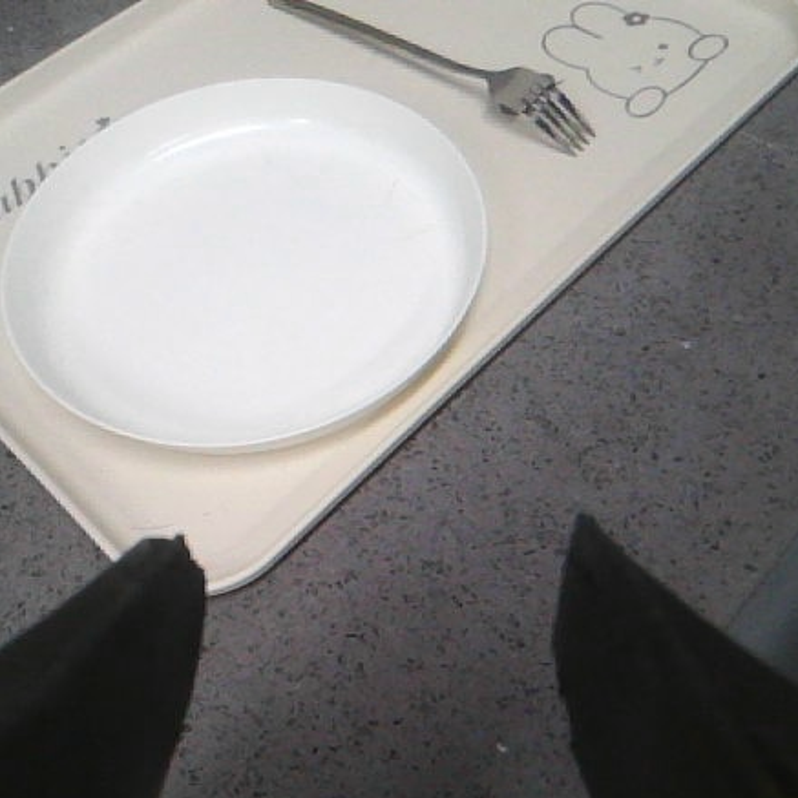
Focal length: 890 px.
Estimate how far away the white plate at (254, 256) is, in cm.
33.8
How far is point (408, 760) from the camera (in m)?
0.26
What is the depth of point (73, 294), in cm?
35.4
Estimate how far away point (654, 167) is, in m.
0.37
